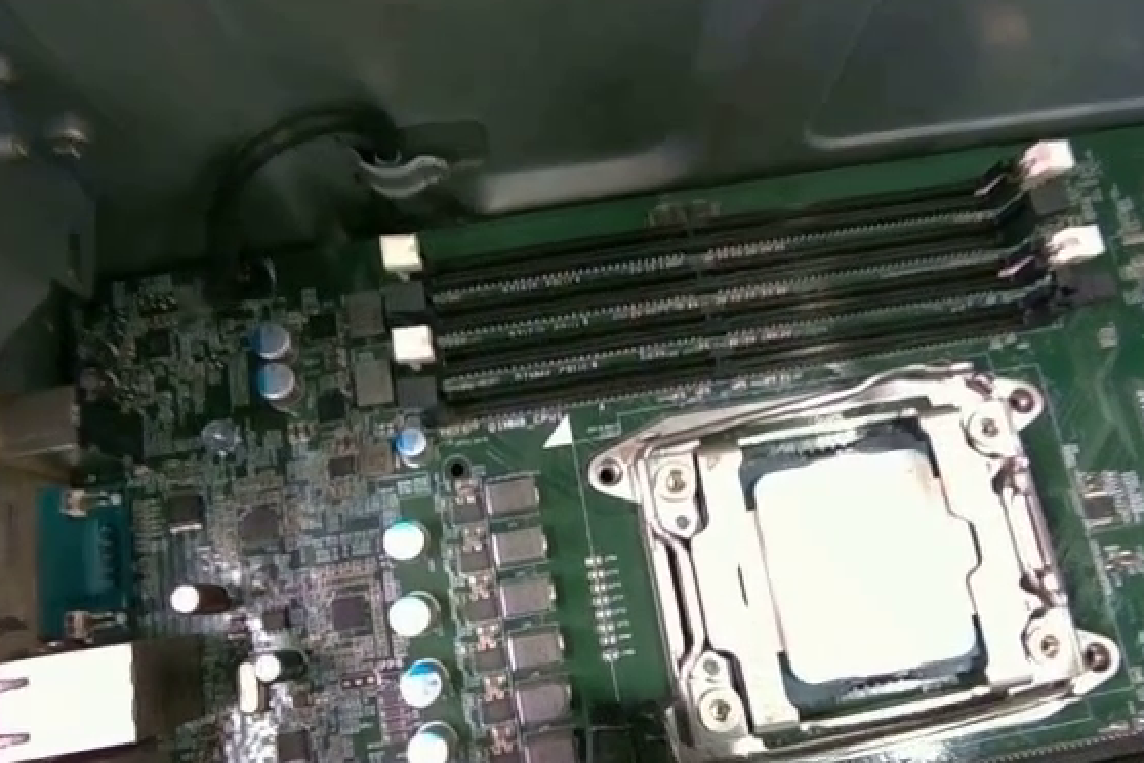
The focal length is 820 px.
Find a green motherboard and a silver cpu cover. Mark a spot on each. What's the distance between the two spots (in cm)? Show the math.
Green motherboard: at (255, 499), depth ≈ 17.3 cm
Silver cpu cover: at (862, 587), depth ≈ 16.3 cm
Offset across the image ≈ 12.7 cm
Depth offset = 17.3 − 16.3 = 1.0 cm
Straight-line distance = √(offset across the image² + depth offset²) = √(12.7² + 1.0²) = 12.7 cm
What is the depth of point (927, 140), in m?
0.189
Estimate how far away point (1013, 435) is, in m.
0.174
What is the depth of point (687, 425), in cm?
17.6
